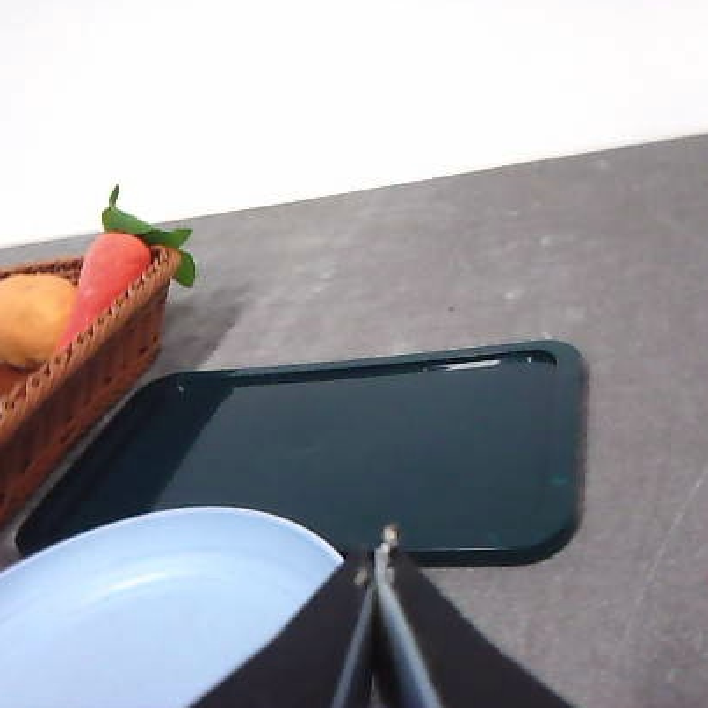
To face the blue plate near (x=81, y=652) head-on, the hand should translate 5 in to the left and 5 in down.
The gap between the jaw tips and the dark tray near (x=362, y=452) is about 10 in.
The range from the camera to the blue plate near (x=81, y=652) is 13 in.
